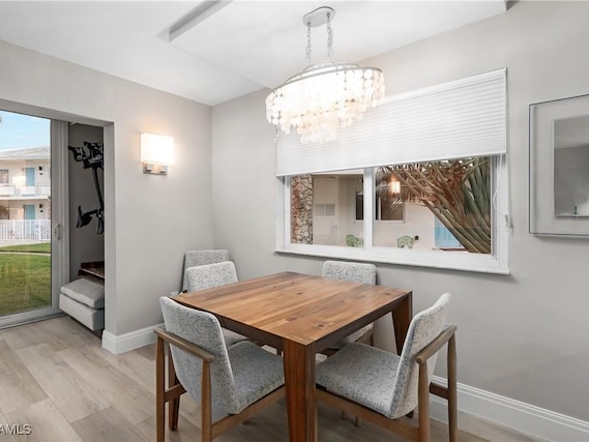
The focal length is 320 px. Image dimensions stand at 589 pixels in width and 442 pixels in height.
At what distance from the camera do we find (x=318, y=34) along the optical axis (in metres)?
2.13

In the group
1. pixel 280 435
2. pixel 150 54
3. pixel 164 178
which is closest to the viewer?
pixel 280 435

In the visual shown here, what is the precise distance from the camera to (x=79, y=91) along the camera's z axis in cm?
262

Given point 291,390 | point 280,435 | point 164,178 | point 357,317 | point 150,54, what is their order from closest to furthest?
point 291,390 → point 357,317 → point 280,435 → point 150,54 → point 164,178

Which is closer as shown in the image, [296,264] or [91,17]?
[91,17]

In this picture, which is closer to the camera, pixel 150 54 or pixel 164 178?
pixel 150 54

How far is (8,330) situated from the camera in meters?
3.27

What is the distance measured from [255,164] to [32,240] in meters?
2.72

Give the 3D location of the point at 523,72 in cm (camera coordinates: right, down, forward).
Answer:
(130, -84, 184)

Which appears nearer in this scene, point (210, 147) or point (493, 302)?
point (493, 302)

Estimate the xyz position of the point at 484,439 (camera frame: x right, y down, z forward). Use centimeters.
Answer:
(106, 122, 180)

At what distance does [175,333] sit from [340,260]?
1533 millimetres

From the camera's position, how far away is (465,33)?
204cm

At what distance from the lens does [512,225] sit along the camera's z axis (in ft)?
6.23

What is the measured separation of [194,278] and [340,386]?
1.33 meters

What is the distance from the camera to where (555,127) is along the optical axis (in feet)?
5.71

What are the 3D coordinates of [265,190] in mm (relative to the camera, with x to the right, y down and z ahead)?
(-287, -296, 3159)

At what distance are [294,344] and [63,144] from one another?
3.97m

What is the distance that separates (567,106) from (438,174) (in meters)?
0.77

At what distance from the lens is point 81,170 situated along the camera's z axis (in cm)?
400

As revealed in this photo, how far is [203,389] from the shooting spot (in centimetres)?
128

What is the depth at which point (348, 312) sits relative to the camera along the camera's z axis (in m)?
1.64

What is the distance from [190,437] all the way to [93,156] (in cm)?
360
